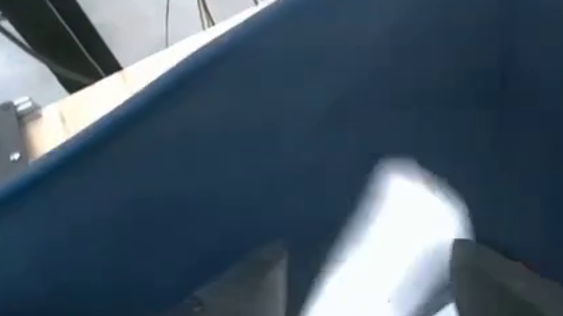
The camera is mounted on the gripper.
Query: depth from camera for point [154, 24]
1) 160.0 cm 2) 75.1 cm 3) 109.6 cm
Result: 1
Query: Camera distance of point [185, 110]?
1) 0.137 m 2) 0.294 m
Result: 1
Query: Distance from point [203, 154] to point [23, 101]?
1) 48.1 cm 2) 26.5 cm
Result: 1
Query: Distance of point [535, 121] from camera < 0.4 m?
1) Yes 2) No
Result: 1
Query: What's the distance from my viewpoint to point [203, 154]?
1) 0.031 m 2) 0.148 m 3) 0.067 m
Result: 2
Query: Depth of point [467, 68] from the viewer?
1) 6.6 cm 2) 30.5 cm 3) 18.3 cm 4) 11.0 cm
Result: 3
